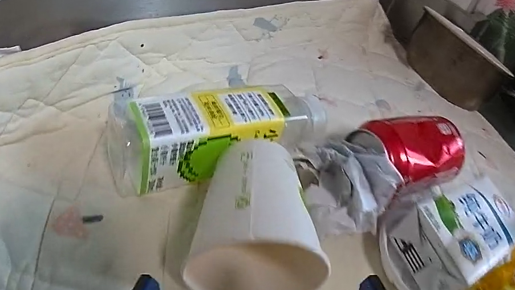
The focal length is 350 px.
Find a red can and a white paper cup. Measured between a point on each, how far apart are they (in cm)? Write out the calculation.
Red can: pixel (422, 147), depth: about 25.2 cm
White paper cup: pixel (270, 270), depth: about 20.3 cm
Gap in the image plane: about 14.5 cm
Depth gap = 25.2 - 20.3 = 4.9 cm
Straight-line distance = sqrt(gap in the image plane^2 + depth gap^2) = sqrt(14.5^2 + 4.9^2) = 15.3 cm
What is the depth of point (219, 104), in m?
0.220
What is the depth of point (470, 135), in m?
0.423
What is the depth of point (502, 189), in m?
0.363
